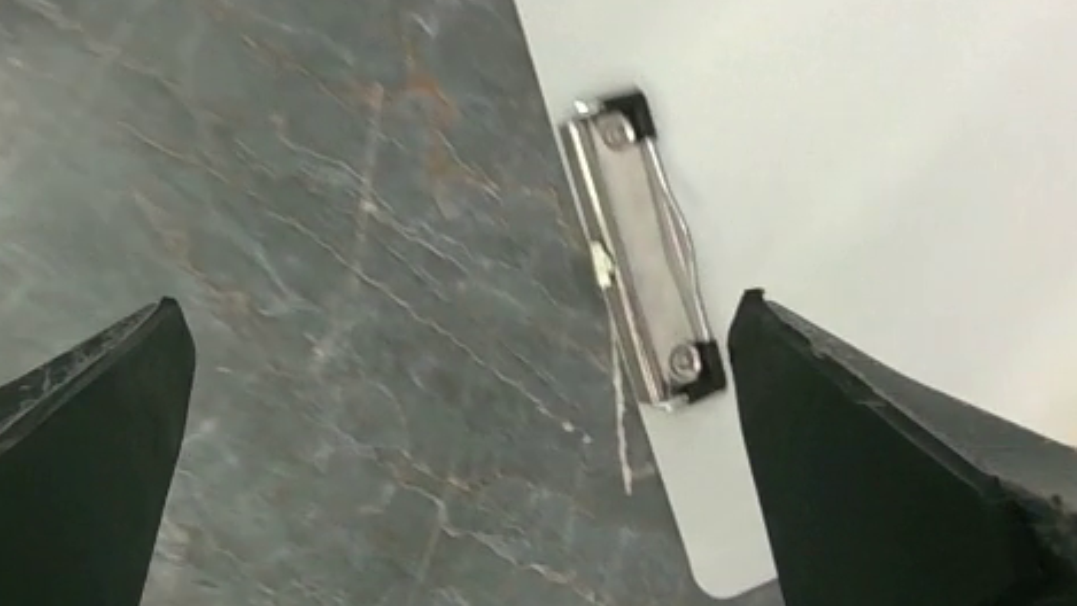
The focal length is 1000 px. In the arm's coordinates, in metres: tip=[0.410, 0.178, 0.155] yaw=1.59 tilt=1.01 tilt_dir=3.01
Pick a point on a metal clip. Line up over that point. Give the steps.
Metal clip: at (628, 207)
Going straight down, the gripper lands at: (356, 316)
Gap right in the picture ≈ 0.084 m
Gap up in the picture ≈ 0.033 m
Picture right, in the arm's axes = (cos(yaw), sin(yaw)) = (cos(1.59), sin(1.59)) = (-0.019, 1.000)
Picture up, in the arm's axes = (-sin(yaw), cos(yaw)) = (-1.000, -0.019)
Move = gap right * picture right + gap up * picture up = 0.084 * (-0.019, 1.000) + 0.033 * (-1.000, -0.019) = (-0.035, 0.083) m
New position = tip + move = (0.410, 0.178) + (-0.035, 0.083) = (0.375, 0.261) m
Length of the move = sqrt((-0.035)^2 + 0.083^2) = 0.090 m
Lined up before moving (within 0.02 m)? 0.090 >= 0.02, so no
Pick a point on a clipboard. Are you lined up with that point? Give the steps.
Clipboard: at (972, 24)
Going straight down, the gripper lands at: (356, 316)
Gap right in the picture ≈ 0.208 m
Gap up in the picture ≈ 0.098 m
Picture right, in the arm's axes = (cos(yaw), sin(yaw)) = (cos(1.59), sin(1.59)) = (-0.019, 1.000)
Picture up, in the arm's axes = (-sin(yaw), cos(yaw)) = (-1.000, -0.019)
Move = gap right * picture right + gap up * picture up = 0.208 * (-0.019, 1.000) + 0.098 * (-1.000, -0.019) = (-0.102, 0.206) m
New position = tip + move = (0.410, 0.178) + (-0.102, 0.206) = (0.308, 0.384) m
Length of the move = sqrt((-0.102)^2 + 0.206^2) = 0.230 m
Lined up (within 0.02 m)? 0.230 >= 0.02, so no
